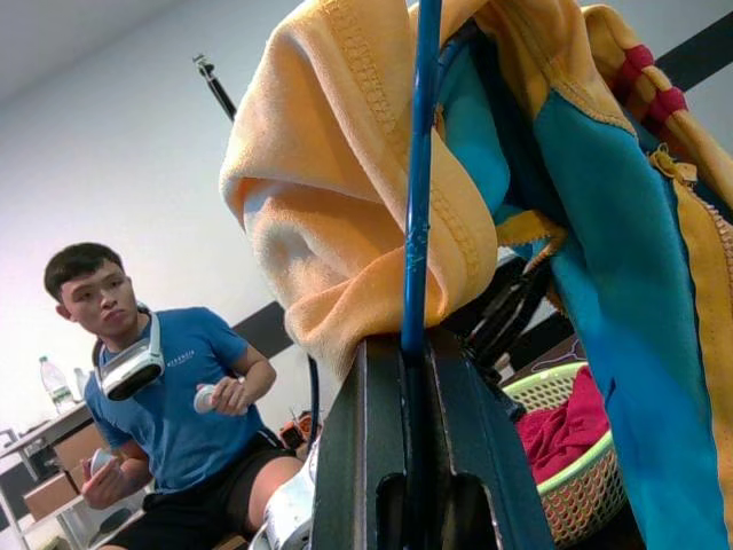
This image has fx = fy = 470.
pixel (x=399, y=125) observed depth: 92 mm
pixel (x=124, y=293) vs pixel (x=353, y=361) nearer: pixel (x=353, y=361)
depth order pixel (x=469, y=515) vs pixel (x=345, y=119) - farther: pixel (x=345, y=119)
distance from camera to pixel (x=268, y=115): 102 mm
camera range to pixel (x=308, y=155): 102 mm
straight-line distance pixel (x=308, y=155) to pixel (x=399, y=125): 22 mm
